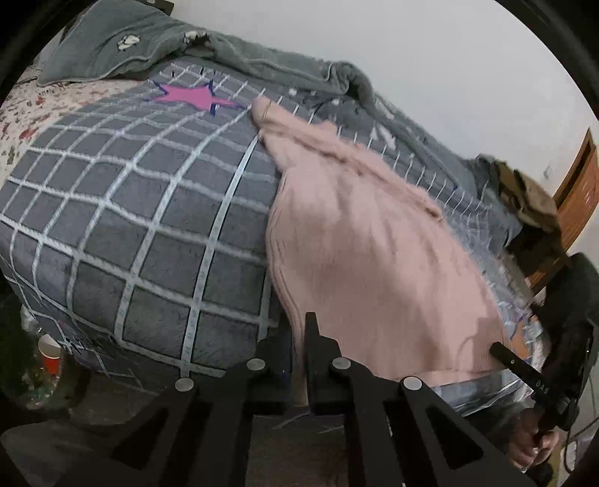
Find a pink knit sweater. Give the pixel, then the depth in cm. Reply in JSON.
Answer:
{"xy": [367, 244], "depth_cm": 17.8}

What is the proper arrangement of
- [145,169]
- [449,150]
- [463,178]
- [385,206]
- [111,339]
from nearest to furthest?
[111,339] → [145,169] → [385,206] → [463,178] → [449,150]

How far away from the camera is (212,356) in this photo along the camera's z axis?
0.115 metres

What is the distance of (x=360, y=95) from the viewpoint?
48.6cm

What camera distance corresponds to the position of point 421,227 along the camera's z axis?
10.26 inches

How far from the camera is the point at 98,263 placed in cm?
9.8

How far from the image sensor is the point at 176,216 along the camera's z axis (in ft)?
0.448

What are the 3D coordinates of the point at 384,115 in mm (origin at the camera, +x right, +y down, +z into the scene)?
(247, -407, 518)

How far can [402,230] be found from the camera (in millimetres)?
223

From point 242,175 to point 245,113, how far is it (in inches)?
9.00

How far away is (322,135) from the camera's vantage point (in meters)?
0.301

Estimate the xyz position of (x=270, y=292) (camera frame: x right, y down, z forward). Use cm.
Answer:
(-1.7, 2.0, 14.5)

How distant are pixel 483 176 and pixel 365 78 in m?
0.566

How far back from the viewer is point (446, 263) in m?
0.237

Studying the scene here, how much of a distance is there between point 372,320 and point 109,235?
0.603ft

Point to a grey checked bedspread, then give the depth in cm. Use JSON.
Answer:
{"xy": [142, 225], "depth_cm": 12.3}

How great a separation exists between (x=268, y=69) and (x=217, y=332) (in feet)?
1.870

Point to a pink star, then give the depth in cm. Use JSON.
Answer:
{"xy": [191, 96], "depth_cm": 28.1}

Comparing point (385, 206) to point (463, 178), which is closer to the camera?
point (385, 206)

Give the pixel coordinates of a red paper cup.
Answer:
[51,358]

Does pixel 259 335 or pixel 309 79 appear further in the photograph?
pixel 309 79

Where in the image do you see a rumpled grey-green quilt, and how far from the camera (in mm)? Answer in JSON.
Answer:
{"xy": [262, 64], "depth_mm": 394}
